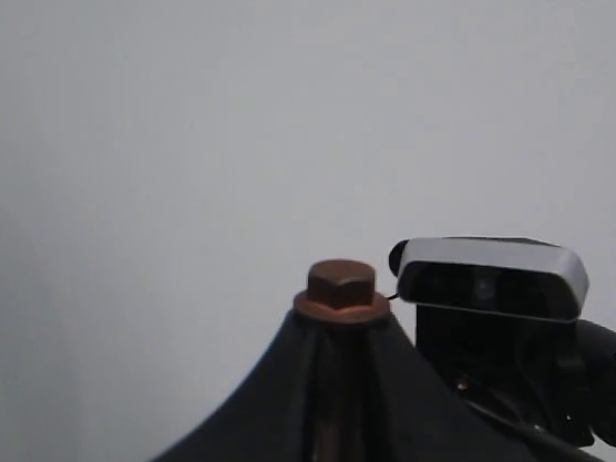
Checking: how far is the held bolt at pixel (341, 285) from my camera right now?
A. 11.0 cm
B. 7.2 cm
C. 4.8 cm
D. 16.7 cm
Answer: A. 11.0 cm
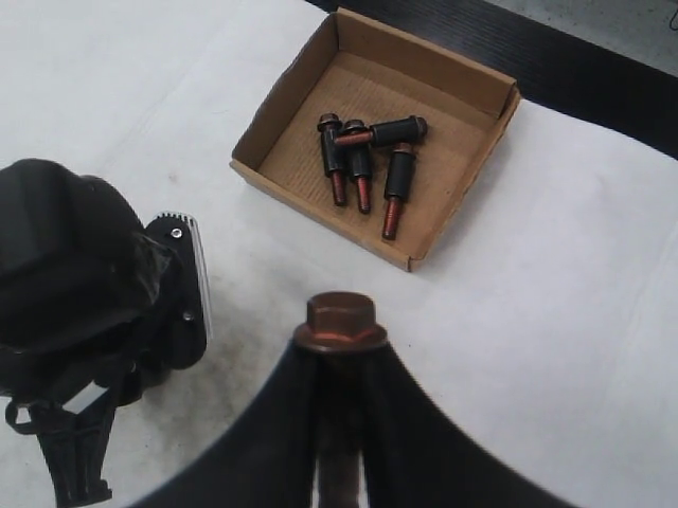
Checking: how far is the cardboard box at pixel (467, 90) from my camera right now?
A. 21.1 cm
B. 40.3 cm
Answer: B. 40.3 cm
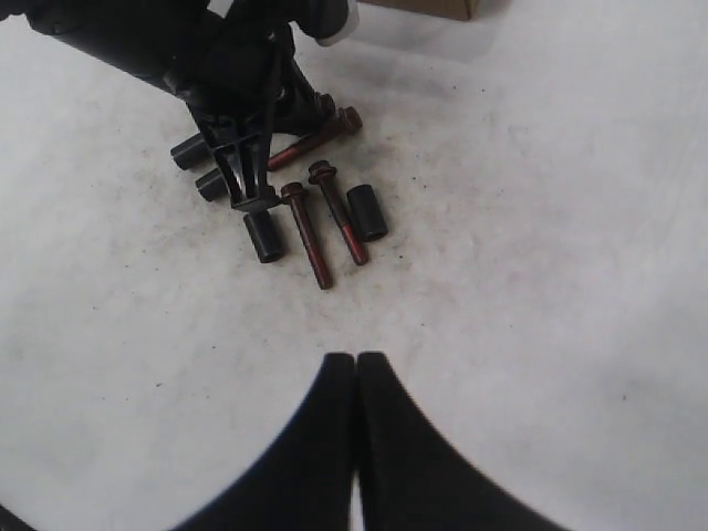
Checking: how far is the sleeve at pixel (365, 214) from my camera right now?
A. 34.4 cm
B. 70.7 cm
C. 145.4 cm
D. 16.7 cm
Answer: A. 34.4 cm
